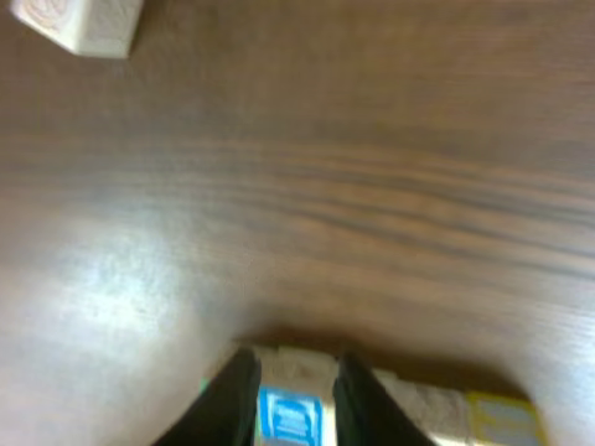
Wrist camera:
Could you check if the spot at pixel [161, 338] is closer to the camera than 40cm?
yes
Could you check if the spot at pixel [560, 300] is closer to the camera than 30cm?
yes
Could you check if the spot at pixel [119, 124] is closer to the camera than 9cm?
no
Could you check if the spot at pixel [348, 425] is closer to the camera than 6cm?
no
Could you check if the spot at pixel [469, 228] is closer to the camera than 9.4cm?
no
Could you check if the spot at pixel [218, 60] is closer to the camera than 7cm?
no
